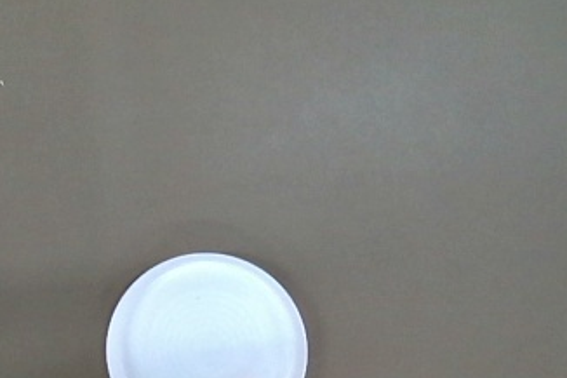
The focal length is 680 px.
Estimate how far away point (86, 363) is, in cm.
64.0
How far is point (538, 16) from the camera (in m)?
0.59
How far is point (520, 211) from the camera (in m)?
0.61
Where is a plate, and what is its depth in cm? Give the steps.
Location: (207, 324)
Edges: (106, 351), (306, 351)
Size in the image = 306 - 106 = 200 px
True size ≈ 18.5 cm
Distance from the camera = focal length × true size / size in the image = 680 × 18.5 / 200 = 62.9 cm
